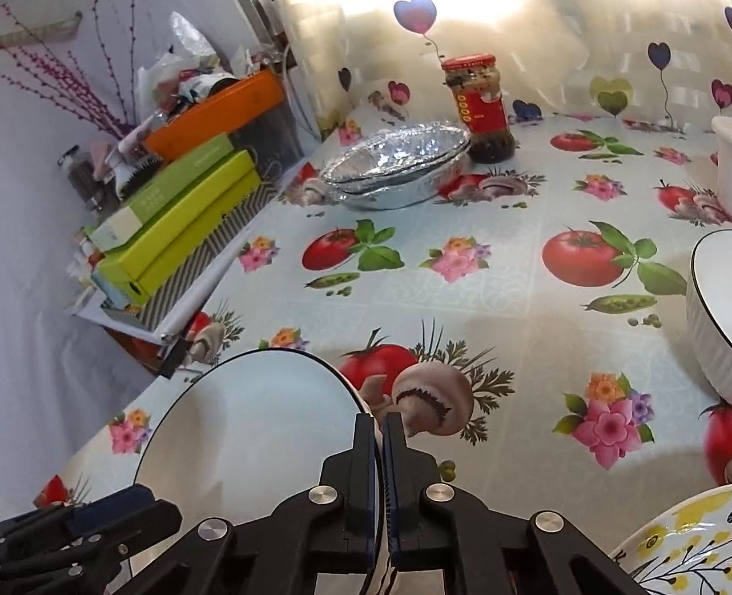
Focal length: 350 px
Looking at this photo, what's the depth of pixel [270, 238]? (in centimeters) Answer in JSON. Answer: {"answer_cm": 43.1}
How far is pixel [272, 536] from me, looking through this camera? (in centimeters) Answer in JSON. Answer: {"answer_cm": 5.7}
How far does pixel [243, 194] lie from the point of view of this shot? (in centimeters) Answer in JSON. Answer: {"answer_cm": 53.4}
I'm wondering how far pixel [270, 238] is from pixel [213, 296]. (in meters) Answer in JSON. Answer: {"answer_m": 0.103}
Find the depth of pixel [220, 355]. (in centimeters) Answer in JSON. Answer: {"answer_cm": 31.4}
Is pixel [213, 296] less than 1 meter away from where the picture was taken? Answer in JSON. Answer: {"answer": true}
